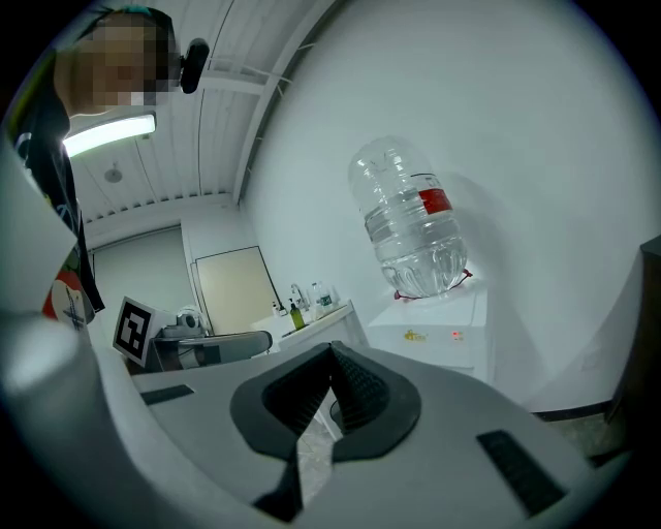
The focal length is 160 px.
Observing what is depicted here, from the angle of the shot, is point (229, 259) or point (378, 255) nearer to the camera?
point (378, 255)

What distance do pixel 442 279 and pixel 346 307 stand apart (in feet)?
2.25

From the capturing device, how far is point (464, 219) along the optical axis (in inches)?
17.65

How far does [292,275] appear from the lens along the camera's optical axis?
1531 mm

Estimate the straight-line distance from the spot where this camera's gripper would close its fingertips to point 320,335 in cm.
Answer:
83.0

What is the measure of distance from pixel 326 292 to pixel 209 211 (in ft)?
7.89

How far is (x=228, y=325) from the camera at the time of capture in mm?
1630

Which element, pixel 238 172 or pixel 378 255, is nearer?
pixel 378 255

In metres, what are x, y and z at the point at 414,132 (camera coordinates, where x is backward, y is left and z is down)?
(-0.482, -0.339, -0.536)

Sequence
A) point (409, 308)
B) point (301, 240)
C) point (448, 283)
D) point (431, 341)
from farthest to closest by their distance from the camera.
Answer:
point (301, 240), point (409, 308), point (448, 283), point (431, 341)

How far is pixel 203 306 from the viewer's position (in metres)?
1.57

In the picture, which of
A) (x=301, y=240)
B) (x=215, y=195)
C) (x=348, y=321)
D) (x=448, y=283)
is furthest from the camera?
(x=215, y=195)

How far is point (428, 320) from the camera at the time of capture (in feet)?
1.04

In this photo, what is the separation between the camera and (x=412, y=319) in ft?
1.16

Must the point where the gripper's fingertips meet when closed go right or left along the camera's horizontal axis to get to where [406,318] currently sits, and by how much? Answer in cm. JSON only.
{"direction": "right", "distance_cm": 20.3}

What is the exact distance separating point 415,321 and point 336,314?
0.62 m

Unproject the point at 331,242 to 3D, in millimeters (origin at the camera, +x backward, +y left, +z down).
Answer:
(-1017, 5, -141)

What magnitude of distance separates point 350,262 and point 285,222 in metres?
0.82

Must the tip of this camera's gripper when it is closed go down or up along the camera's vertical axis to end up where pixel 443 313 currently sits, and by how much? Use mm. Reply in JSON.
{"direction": "down", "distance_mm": 63}

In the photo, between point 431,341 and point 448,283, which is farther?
point 448,283

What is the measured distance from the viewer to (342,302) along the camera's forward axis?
3.379 feet

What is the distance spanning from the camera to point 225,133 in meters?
1.26

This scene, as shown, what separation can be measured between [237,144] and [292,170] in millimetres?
1163

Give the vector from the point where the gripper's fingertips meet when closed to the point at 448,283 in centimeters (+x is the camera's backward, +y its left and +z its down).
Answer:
(-24.1, -30.9, -0.1)

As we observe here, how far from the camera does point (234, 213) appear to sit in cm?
226.8

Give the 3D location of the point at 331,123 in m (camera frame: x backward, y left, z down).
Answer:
(-0.764, 0.005, -0.857)

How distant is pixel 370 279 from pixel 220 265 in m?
1.97
